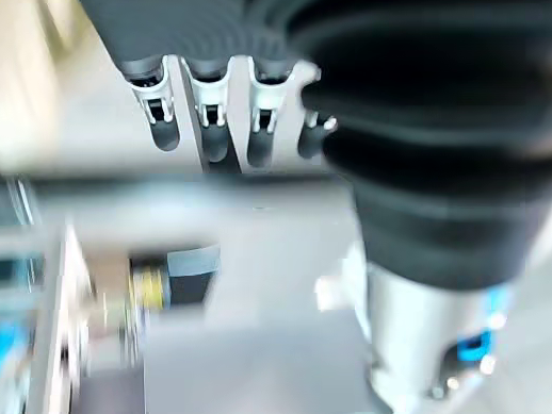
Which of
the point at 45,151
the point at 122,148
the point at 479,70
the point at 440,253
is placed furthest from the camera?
the point at 122,148

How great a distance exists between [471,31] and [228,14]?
35mm

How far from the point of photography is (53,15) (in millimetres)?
236

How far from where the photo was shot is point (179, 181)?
0.247 meters

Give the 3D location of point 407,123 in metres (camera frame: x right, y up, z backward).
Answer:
(0.020, 0.012, -0.051)

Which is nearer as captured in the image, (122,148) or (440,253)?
(440,253)

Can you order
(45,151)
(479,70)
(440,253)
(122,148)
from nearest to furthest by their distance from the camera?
(479,70)
(440,253)
(45,151)
(122,148)

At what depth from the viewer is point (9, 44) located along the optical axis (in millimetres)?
213

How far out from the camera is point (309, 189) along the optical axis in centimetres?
25.5

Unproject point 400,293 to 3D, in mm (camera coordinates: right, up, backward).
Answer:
(35, -24, -94)

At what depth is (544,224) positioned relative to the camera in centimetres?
6.3

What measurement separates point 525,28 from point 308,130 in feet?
0.414

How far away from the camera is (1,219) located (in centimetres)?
19.7

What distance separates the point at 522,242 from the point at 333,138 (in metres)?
0.040

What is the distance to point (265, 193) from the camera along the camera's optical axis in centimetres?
24.6

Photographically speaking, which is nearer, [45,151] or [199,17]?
[199,17]

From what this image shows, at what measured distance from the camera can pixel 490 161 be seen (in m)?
0.052

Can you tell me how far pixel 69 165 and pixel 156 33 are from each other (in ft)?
0.692

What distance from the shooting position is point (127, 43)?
6.7 centimetres

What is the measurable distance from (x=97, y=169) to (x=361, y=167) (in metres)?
0.235

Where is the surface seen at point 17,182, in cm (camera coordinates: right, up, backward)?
(-16.4, 1.6, -20.2)

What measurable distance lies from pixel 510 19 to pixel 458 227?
3.5cm

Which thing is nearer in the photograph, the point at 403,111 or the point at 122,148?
the point at 403,111
